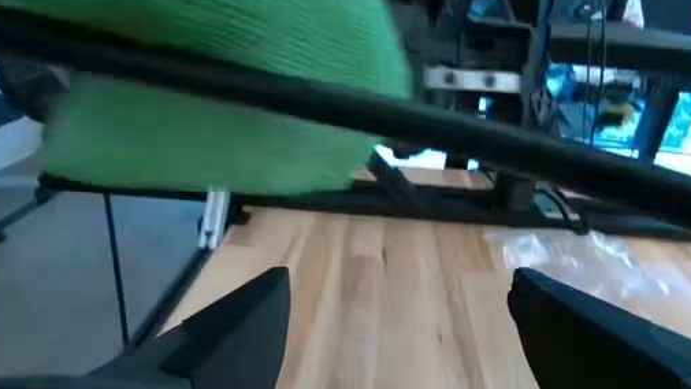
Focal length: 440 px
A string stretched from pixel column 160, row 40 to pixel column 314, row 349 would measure three hundred thirty-seven millimetres.
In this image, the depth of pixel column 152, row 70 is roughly sixty-four millimetres.
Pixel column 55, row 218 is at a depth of one thousand nine hundred eighty-three millimetres.
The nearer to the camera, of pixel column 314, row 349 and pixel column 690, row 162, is pixel column 314, row 349.
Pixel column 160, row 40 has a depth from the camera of sixty-four millimetres.
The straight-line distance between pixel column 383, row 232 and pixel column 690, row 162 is three thousand thirty-four millimetres.
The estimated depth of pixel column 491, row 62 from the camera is two hundred twenty-one millimetres.
